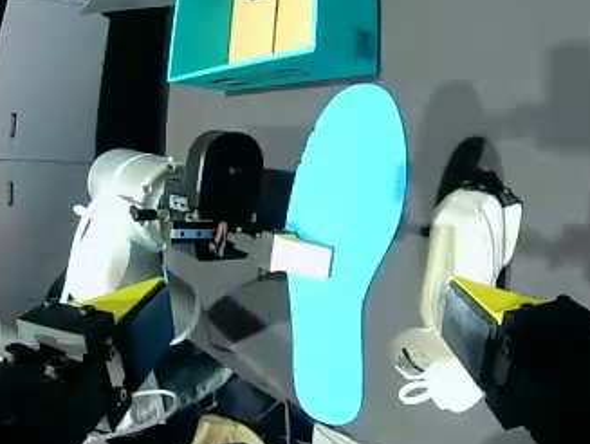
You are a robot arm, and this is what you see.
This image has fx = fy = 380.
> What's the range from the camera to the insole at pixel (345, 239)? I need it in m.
~0.250 meters
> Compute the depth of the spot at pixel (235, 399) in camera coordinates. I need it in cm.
~224.2 centimeters
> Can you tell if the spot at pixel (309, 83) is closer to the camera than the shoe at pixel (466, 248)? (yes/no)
No
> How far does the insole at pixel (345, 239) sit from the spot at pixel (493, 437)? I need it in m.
~0.432 meters
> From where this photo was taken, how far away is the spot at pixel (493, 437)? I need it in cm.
~43.0 centimeters
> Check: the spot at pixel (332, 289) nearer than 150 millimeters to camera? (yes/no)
No
